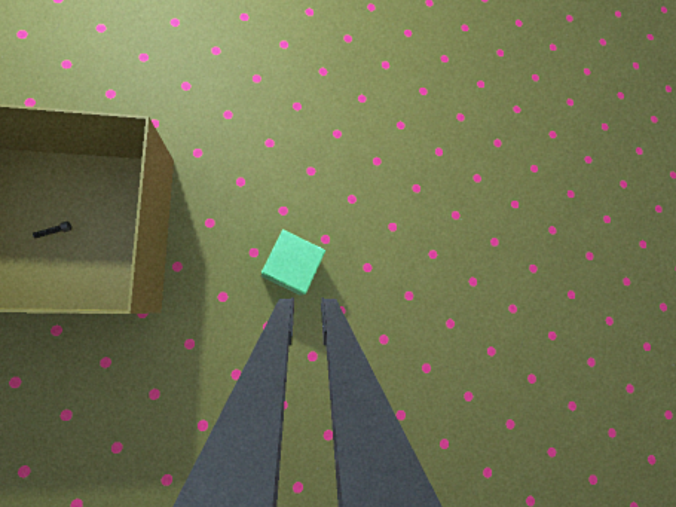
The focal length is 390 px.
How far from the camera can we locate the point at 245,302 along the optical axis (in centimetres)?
36.9

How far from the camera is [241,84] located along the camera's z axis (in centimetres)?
39.8

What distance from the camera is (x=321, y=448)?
365 millimetres

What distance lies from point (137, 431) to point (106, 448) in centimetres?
2.8

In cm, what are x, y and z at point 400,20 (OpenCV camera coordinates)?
(7.0, -27.1, 44.8)

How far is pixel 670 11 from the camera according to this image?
533 mm

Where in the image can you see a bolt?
(54, 229)

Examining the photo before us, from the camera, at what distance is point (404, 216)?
41.5 centimetres

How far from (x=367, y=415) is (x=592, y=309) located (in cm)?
45.1

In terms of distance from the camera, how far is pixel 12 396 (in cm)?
31.8

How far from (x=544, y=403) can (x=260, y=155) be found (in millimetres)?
388

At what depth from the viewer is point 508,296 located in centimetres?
42.6

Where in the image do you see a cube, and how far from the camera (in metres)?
(293, 263), 0.340 metres

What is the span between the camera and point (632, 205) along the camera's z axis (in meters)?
0.475

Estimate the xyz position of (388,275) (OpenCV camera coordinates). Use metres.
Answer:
(0.050, 0.022, 0.402)
